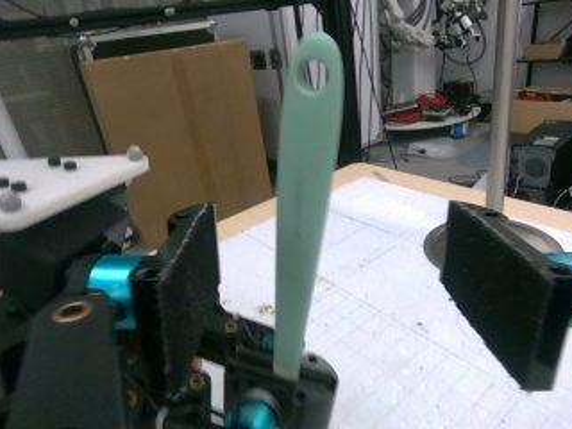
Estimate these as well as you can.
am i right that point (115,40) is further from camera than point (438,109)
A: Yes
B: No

B: No

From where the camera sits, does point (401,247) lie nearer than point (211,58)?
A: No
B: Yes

B: Yes

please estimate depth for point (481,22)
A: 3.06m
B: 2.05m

A: 3.06m

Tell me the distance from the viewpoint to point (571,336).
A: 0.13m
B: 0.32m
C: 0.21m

B: 0.32m

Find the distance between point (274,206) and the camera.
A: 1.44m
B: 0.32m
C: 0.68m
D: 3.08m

C: 0.68m

